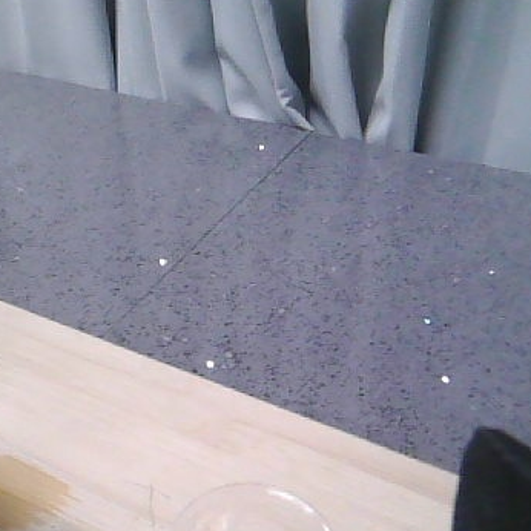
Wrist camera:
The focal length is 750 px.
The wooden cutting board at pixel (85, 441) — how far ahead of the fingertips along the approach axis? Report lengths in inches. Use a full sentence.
Along where the gripper points, the separation between its tips and the wooden cutting board at pixel (85, 441) is 7.3 in.

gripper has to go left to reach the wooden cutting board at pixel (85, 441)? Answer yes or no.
Yes

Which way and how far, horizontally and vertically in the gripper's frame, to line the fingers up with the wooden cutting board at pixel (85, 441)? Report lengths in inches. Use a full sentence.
The gripper should go 2.2 in to the left and 4.3 in down.

